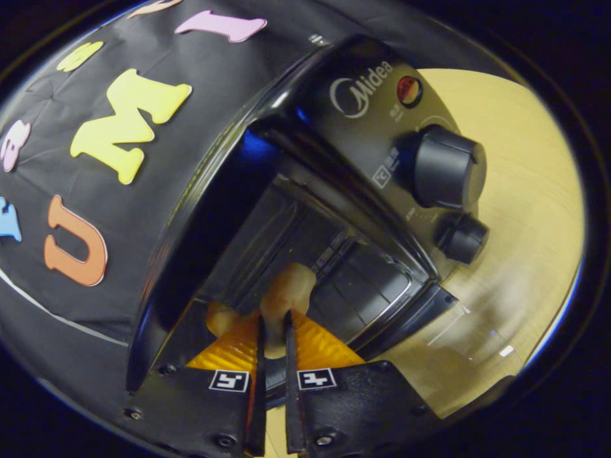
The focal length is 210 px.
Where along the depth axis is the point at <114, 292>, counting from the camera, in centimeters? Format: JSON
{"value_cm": 43.0}
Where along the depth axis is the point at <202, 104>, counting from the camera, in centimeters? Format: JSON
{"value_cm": 41.3}
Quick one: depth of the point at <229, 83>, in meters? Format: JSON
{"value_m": 0.411}
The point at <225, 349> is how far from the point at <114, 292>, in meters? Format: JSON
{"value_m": 0.692}
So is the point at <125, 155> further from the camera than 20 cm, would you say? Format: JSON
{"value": true}
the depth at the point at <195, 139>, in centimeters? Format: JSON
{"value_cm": 45.0}
